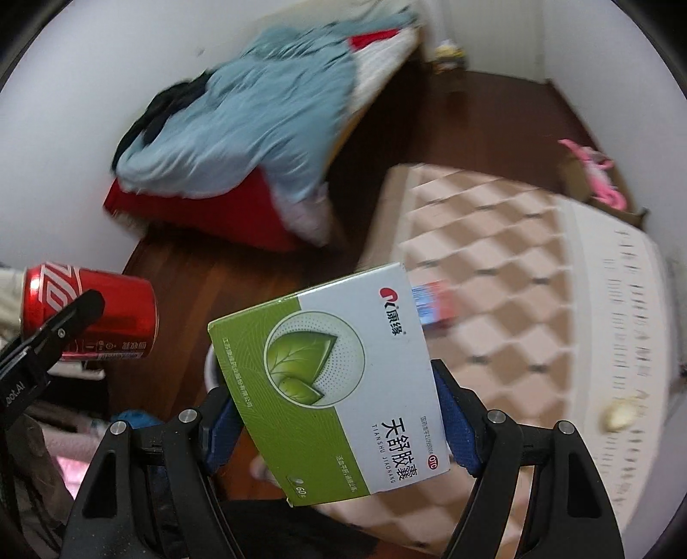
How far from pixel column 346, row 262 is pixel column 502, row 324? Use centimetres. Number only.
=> 67.3
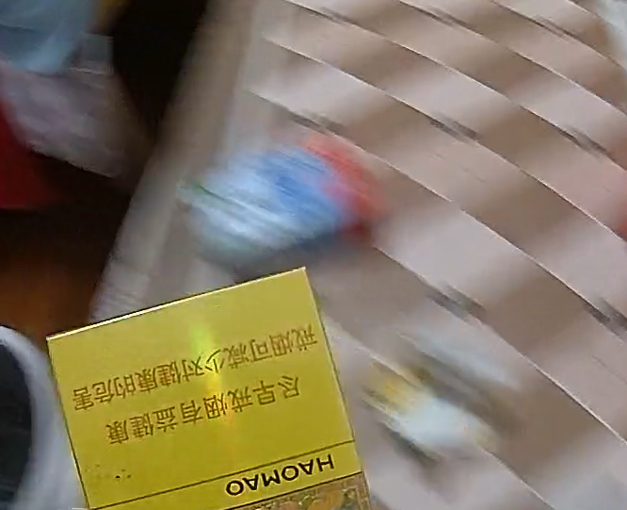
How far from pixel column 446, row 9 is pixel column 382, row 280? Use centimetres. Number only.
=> 22.8
